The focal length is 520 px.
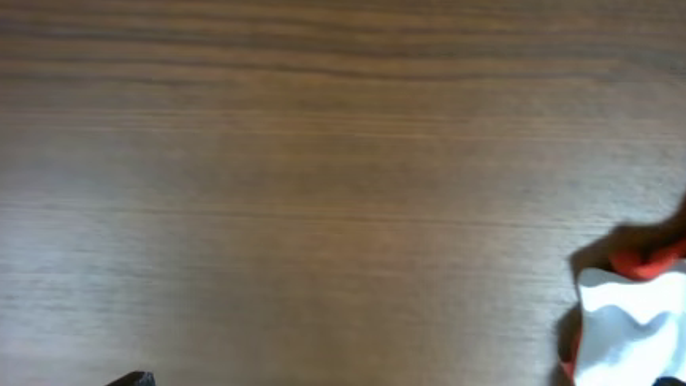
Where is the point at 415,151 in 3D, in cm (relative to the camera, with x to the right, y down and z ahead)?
(3.6, -2.0, 24.7)

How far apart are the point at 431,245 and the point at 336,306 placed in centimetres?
6.6

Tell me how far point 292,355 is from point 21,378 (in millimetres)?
185

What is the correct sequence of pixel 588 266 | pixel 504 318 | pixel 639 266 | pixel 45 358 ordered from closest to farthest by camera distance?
pixel 639 266
pixel 588 266
pixel 504 318
pixel 45 358

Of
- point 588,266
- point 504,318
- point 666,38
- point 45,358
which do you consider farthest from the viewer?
point 45,358

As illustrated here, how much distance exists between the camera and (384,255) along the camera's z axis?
27.2cm

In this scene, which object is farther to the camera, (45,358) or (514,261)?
(45,358)

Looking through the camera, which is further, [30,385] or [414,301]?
[30,385]

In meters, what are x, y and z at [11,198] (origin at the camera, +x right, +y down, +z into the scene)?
(-0.177, 0.003, 0.297)

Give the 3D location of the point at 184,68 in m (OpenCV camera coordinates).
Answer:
(-0.073, -0.058, 0.251)

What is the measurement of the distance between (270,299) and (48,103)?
14.9 centimetres

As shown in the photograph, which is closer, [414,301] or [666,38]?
[666,38]

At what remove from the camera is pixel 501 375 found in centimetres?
29.1

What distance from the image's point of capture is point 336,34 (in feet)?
0.764

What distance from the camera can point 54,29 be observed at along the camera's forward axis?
0.255 m

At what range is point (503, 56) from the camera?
223 mm

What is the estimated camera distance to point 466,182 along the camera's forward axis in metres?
0.249

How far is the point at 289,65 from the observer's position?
9.53 inches

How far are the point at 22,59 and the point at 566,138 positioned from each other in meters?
0.260

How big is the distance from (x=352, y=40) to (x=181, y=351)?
0.214 meters

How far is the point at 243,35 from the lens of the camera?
0.789 ft

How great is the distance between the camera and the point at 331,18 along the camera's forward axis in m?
0.231

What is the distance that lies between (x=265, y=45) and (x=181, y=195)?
9.2 centimetres
